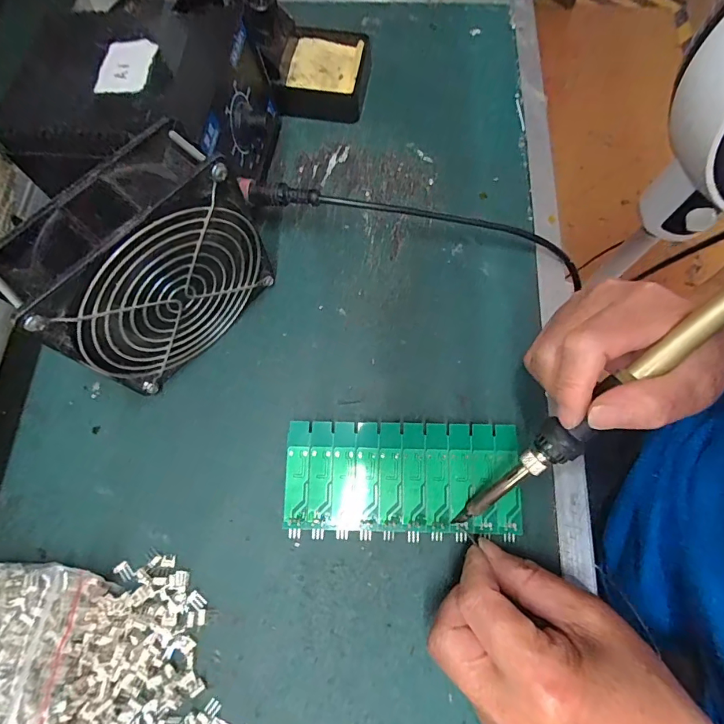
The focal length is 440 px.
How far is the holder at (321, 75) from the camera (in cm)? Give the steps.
Edge pixels: (273, 85), (367, 85)
True span ≈ 7.7 cm
Span in pixels = 367 − 273 = 94 px
Depth = focal length × true span / span in pixels = 440 × 7.7 / 94 = 36.0 cm
